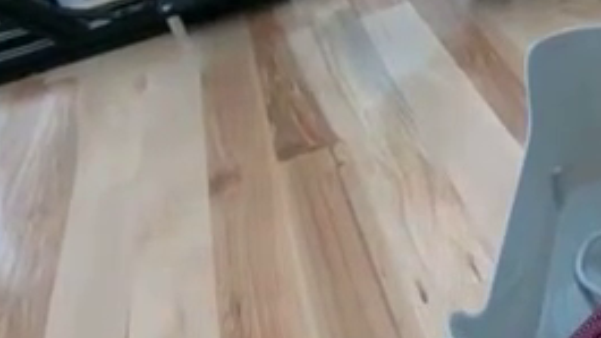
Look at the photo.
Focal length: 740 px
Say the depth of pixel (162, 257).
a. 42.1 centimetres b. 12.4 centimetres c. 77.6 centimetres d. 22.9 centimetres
a
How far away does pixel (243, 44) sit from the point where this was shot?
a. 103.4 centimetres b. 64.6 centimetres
b
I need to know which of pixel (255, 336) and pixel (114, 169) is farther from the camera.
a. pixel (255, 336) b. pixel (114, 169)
b
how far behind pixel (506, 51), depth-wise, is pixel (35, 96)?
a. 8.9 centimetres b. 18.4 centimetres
b
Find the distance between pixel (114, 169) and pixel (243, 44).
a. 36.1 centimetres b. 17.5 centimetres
b
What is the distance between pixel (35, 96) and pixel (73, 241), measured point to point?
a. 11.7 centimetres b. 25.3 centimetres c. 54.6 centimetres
b
